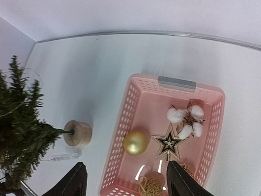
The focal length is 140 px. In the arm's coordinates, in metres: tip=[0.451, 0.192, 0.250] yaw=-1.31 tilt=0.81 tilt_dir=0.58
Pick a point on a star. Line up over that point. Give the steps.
Star: at (168, 144)
Spot straight below the gripper: (159, 148)
Offset right in the picture ≈ 0.022 m
Offset up in the picture ≈ 0.011 m
Picture right, in the arm's axes = (cos(yaw), sin(yaw)) = (cos(-1.31), sin(-1.31)) = (0.258, -0.966)
Picture up, in the arm's axes = (-sin(yaw), cos(yaw)) = (0.966, 0.258)
Move = offset right × picture right + offset up × picture up = 0.022 × (0.258, -0.966) + 0.011 × (0.966, 0.258) = (0.016, -0.018) m
New position = tip + move = (0.451, 0.192) + (0.016, -0.018) = (0.467, 0.174) m
Length of the move = √(0.016² + (-0.018)²) = 0.024 m
Already lined up (within 0.02 m)? 0.024 ≥ 0.02, so no
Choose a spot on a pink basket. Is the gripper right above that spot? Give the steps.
Pink basket: at (124, 122)
Spot straight below the gripper: (159, 148)
Offset right in the picture ≈ -0.071 m
Offset up in the picture ≈ 0.063 m
Picture right, in the arm's axes = (cos(yaw), sin(yaw)) = (cos(-1.31), sin(-1.31)) = (0.258, -0.966)
Picture up, in the arm's axes = (-sin(yaw), cos(yaw)) = (0.966, 0.258)
Move = offset right × picture right + offset up × picture up = -0.071 × (0.258, -0.966) + 0.063 × (0.966, 0.258) = (0.043, 0.085) m
New position = tip + move = (0.451, 0.192) + (0.043, 0.085) = (0.494, 0.277) m
Length of the move = √(0.043² + 0.085²) = 0.095 m
Lined up (within 0.02 m)? 0.095 ≥ 0.02, so no
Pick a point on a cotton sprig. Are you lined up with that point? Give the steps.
Cotton sprig: at (185, 120)
Spot straight below the gripper: (159, 148)
Offset right in the picture ≈ 0.067 m
Offset up in the picture ≈ 0.063 m
Picture right, in the arm's axes = (cos(yaw), sin(yaw)) = (cos(-1.31), sin(-1.31)) = (0.258, -0.966)
Picture up, in the arm's axes = (-sin(yaw), cos(yaw)) = (0.966, 0.258)
Move = offset right × picture right + offset up × picture up = 0.067 × (0.258, -0.966) + 0.063 × (0.966, 0.258) = (0.078, -0.048) m
New position = tip + move = (0.451, 0.192) + (0.078, -0.048) = (0.529, 0.144) m
Length of the move = √(0.078² + (-0.048)²) = 0.092 m
Lined up (within 0.02 m)? 0.092 ≥ 0.02, so no
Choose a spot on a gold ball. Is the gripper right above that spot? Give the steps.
Gold ball: at (135, 142)
Spot straight below the gripper: (159, 148)
Offset right in the picture ≈ -0.049 m
Offset up in the picture ≈ 0.018 m
Picture right, in the arm's axes = (cos(yaw), sin(yaw)) = (cos(-1.31), sin(-1.31)) = (0.258, -0.966)
Picture up, in the arm's axes = (-sin(yaw), cos(yaw)) = (0.966, 0.258)
Move = offset right × picture right + offset up × picture up = -0.049 × (0.258, -0.966) + 0.018 × (0.966, 0.258) = (0.005, 0.052) m
New position = tip + move = (0.451, 0.192) + (0.005, 0.052) = (0.456, 0.244) m
Length of the move = √(0.005² + 0.052²) = 0.052 m
Lined up (within 0.02 m)? 0.052 ≥ 0.02, so no
